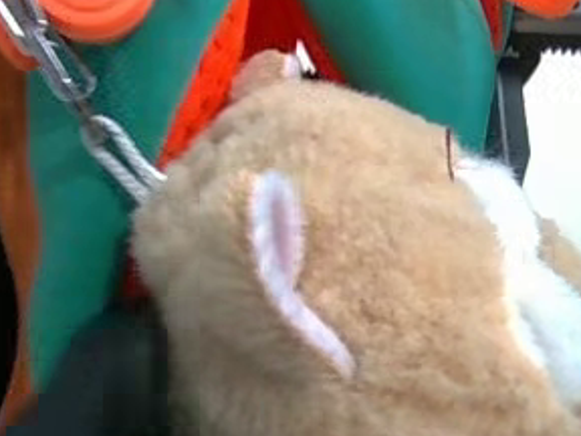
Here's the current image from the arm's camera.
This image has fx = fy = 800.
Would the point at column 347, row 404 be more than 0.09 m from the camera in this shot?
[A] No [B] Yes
A
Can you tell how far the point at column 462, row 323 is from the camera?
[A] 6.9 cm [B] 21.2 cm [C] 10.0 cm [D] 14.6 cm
A
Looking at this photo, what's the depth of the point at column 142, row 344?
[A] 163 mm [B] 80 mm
B
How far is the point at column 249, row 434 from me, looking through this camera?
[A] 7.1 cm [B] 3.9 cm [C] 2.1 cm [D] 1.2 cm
A
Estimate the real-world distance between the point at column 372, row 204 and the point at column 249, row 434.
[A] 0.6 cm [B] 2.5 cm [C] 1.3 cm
B
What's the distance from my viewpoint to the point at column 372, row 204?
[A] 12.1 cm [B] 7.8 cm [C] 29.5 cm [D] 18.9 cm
B
